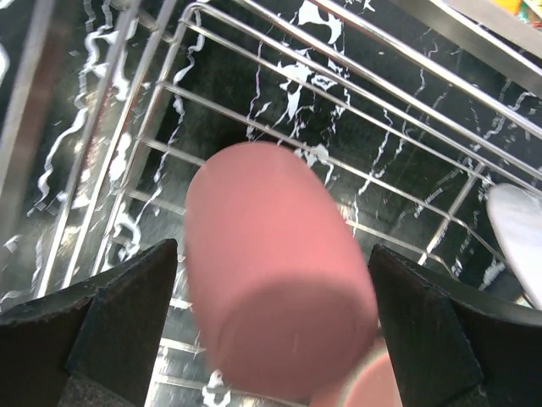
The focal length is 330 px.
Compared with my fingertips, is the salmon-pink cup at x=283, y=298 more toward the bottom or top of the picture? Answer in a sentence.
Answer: The salmon-pink cup at x=283, y=298 is nearer the bottom of the picture than the fingertips.
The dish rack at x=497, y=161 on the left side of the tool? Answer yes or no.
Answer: No
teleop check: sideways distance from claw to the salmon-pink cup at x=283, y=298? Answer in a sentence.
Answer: It's 0.004 m right.
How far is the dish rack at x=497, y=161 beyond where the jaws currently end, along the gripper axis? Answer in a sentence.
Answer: I'd say 0.099 m.
